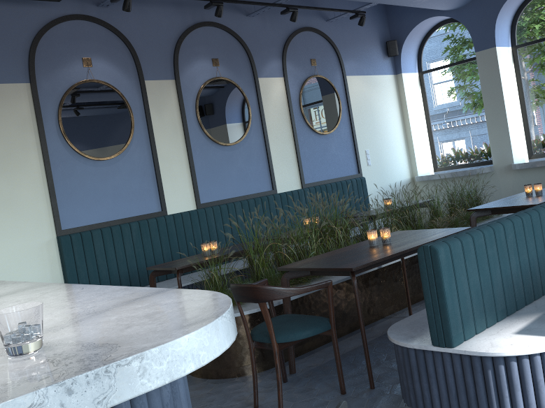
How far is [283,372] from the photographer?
422cm

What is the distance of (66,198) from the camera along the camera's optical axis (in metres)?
6.17

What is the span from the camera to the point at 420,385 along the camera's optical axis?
3.20 m

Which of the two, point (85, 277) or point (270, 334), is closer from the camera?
point (270, 334)

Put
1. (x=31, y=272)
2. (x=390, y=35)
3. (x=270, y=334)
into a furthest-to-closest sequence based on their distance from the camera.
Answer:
1. (x=390, y=35)
2. (x=31, y=272)
3. (x=270, y=334)

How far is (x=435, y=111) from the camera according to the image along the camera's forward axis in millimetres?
10278

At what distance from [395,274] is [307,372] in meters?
1.63

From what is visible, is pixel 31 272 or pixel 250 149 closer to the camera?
pixel 31 272

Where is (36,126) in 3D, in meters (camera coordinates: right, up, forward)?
(-2.31, 0.76, 6.02)

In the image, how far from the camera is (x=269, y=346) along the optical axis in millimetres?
3767

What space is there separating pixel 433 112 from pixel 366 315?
19.3 ft

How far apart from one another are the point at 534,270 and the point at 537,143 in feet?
20.3

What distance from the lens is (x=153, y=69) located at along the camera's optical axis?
22.9 feet

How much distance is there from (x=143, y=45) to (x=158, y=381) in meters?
6.16

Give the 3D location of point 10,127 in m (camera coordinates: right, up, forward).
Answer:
(-2.49, 0.73, 5.85)

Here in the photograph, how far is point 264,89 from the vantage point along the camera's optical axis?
319 inches

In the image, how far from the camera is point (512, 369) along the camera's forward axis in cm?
284

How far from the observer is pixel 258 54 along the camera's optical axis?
26.5 ft

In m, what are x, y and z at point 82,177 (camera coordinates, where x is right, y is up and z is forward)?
(-1.95, 0.27, 6.30)

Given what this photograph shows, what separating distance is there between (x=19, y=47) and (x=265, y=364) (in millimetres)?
3876

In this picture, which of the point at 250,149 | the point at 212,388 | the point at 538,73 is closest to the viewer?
the point at 212,388

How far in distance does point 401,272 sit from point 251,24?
4.05m

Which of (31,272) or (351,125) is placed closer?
(31,272)
